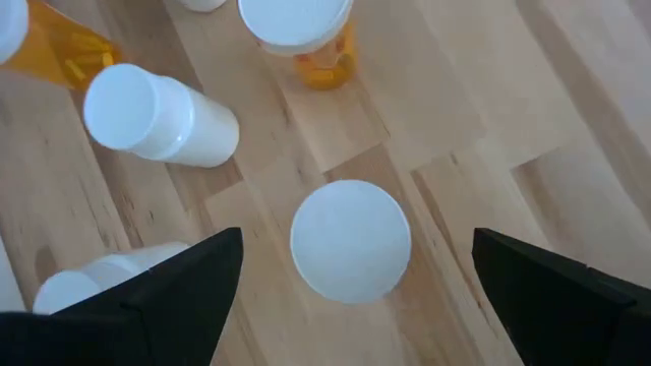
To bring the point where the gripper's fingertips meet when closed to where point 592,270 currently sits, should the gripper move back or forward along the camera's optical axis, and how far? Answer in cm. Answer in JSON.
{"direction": "back", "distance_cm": 3.5}

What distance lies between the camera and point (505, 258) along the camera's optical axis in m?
0.089

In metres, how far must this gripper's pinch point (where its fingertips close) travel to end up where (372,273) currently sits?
0.017

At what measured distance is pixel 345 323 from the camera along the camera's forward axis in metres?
0.185

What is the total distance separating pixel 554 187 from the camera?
16.8 centimetres

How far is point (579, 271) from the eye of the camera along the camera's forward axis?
0.073 meters

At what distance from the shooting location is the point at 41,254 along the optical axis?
222 millimetres

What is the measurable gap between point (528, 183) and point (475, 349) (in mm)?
92

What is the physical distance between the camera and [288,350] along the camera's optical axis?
0.622 ft

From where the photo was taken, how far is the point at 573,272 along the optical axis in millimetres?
72

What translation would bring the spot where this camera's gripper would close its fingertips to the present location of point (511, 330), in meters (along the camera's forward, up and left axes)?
(-0.021, -0.021, -0.038)

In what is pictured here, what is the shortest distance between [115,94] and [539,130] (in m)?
0.202

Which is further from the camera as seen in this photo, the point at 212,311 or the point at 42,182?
the point at 42,182

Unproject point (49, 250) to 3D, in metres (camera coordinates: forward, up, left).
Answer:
(0.221, -0.045, 0.191)

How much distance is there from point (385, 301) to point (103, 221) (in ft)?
0.615

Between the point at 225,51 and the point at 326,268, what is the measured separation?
0.155 m

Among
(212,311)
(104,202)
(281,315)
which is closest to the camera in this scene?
(212,311)

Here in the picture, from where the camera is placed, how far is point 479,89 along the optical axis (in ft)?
0.579

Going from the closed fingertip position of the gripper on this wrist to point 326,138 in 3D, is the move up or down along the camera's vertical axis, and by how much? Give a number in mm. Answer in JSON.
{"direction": "up", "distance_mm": 45}

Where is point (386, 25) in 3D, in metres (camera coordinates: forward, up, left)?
(0.187, 0.091, -0.032)

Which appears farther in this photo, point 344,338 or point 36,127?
point 36,127

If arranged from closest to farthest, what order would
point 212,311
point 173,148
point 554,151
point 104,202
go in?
point 212,311
point 173,148
point 554,151
point 104,202

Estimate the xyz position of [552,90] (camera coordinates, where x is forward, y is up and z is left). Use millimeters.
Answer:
(170, 49, -116)

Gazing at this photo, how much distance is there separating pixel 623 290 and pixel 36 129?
0.315 m

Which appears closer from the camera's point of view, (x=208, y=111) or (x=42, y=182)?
(x=208, y=111)

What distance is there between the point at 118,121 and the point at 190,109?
0.097 ft

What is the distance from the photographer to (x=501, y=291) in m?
0.091
